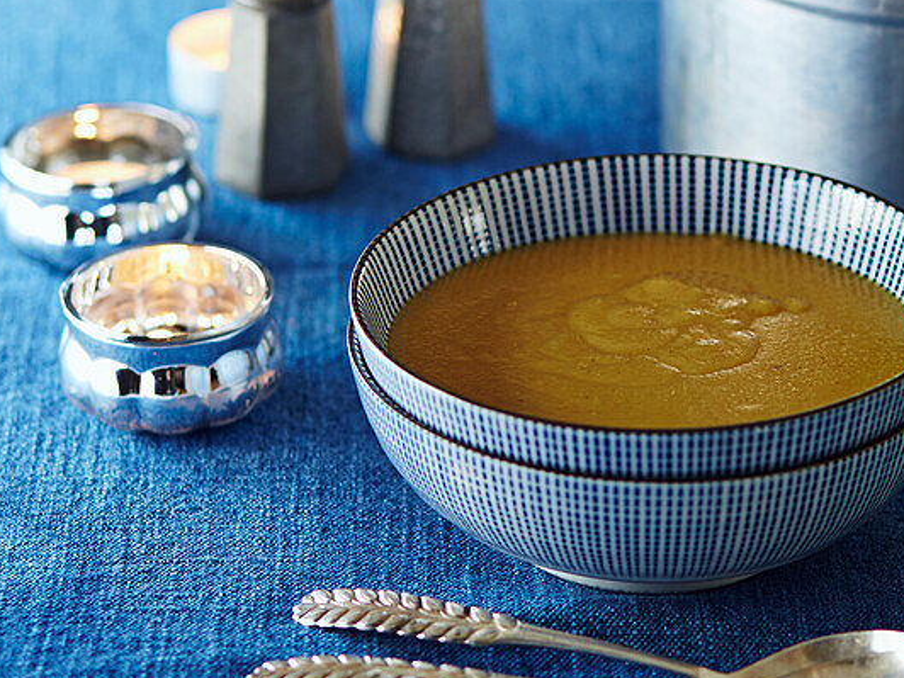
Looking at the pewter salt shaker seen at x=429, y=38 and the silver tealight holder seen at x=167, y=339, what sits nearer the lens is the silver tealight holder.
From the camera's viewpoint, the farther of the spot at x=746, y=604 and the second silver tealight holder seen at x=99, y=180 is the second silver tealight holder seen at x=99, y=180.
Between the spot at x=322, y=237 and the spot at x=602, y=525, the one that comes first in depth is the spot at x=602, y=525.
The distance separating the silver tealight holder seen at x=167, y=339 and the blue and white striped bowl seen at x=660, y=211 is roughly 14.1 cm.
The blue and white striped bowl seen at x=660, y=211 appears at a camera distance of 80.3 cm.
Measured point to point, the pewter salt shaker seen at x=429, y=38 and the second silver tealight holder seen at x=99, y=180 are 13.4 cm apart.
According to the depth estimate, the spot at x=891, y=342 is 74.4 cm from the camera.
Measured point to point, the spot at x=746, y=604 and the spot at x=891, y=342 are 7.7 cm apart.
